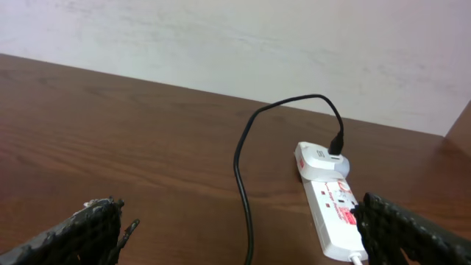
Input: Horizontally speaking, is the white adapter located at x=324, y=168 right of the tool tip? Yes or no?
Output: Yes.
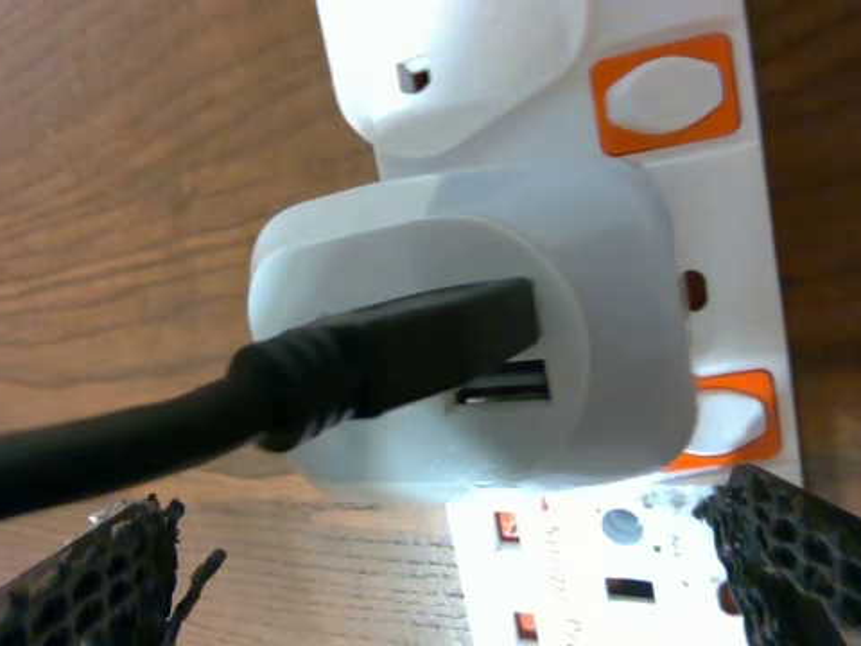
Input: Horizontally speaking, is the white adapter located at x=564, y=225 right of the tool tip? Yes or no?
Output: Yes.
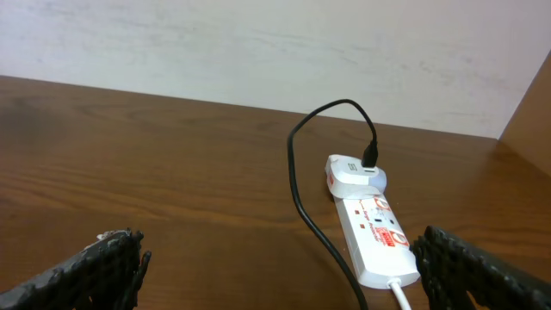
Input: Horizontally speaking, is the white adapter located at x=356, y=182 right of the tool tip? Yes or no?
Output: Yes.
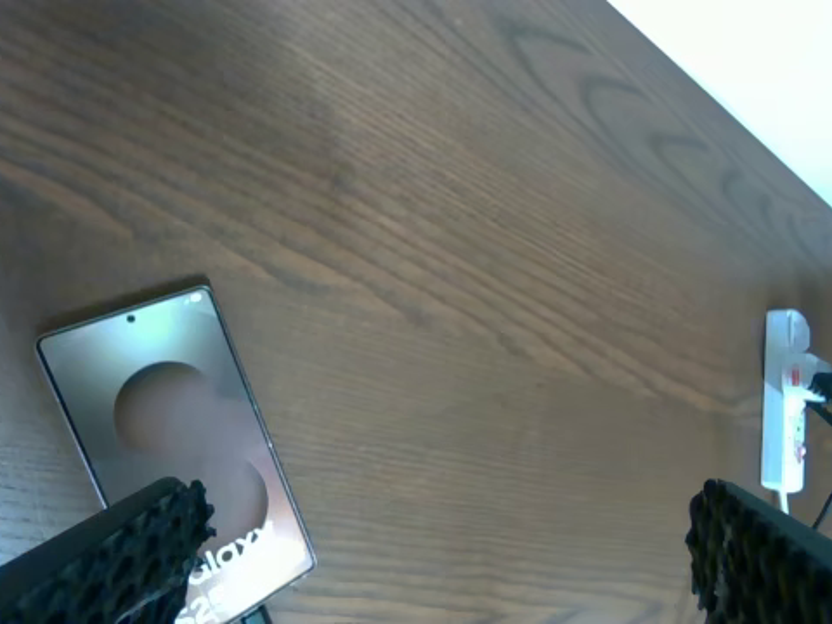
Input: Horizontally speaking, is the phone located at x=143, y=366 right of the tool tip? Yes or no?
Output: No.
